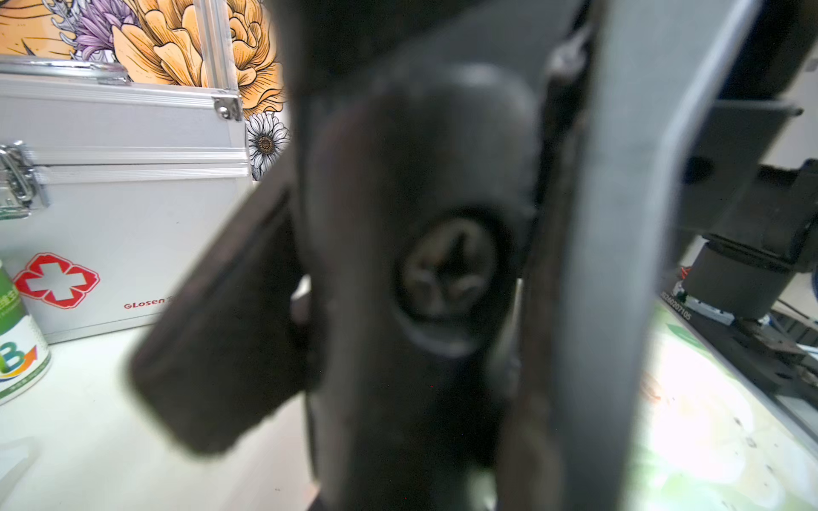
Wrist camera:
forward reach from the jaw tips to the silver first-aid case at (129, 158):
128mm
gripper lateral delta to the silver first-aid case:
left: 176mm
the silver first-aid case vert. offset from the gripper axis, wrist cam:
up: 52mm
